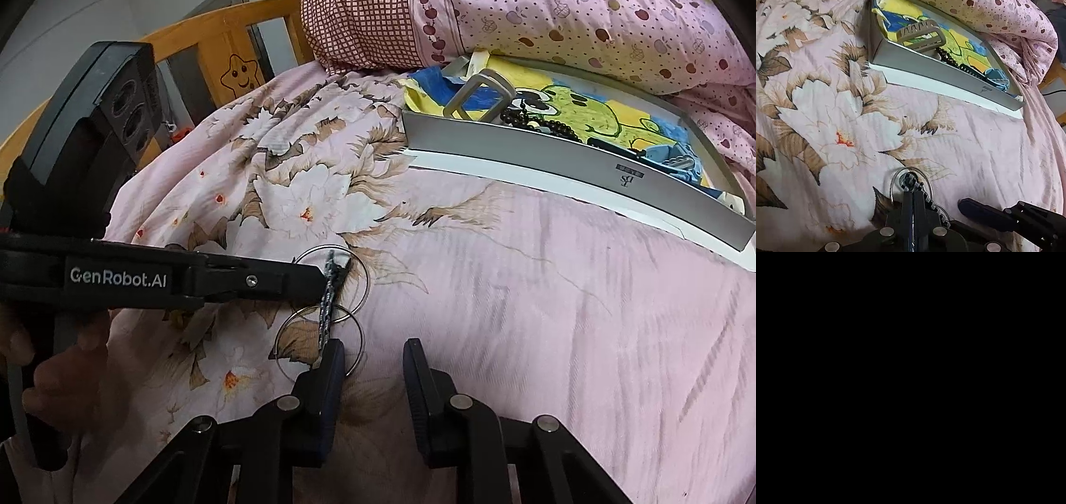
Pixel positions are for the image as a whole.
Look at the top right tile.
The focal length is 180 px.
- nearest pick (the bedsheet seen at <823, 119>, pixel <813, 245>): pixel <813, 245>
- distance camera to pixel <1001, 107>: 315 mm
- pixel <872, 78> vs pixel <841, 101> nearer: pixel <841, 101>
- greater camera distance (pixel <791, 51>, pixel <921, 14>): pixel <921, 14>
